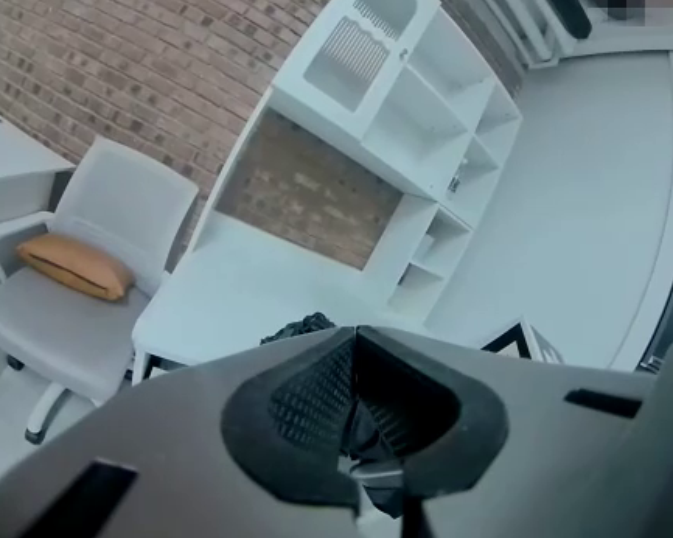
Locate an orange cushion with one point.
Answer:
(78, 268)

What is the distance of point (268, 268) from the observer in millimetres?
773

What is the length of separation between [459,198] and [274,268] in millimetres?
853

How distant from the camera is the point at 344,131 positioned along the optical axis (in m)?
0.58

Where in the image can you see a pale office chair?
(131, 202)

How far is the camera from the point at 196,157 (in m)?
0.73

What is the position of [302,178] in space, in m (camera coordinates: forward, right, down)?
(0.891, -0.142, -0.360)

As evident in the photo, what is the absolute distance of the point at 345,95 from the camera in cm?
54.1

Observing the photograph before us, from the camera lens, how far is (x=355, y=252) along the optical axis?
44.64 inches

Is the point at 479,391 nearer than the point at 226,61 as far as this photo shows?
Yes

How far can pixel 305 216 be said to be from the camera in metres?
0.97

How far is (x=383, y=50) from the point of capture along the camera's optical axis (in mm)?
497

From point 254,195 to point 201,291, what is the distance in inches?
19.43

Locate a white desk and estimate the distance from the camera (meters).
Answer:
(255, 289), 0.624 meters

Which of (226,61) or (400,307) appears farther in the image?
(400,307)

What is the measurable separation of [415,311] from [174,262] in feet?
3.36

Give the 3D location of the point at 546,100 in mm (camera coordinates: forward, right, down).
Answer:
(888, 1312, -978)

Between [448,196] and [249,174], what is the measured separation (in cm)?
80.5

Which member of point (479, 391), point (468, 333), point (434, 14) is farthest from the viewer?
point (468, 333)

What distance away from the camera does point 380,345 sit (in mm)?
96
